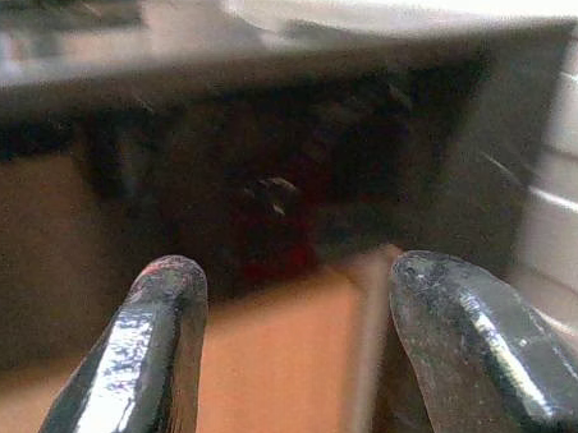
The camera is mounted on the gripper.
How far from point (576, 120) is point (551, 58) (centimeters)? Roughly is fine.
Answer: 9 cm or so.
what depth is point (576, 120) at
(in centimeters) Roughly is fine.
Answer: About 36 cm.
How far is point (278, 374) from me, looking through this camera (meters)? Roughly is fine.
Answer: It's about 0.31 m away.
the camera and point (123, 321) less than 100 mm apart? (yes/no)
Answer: Yes
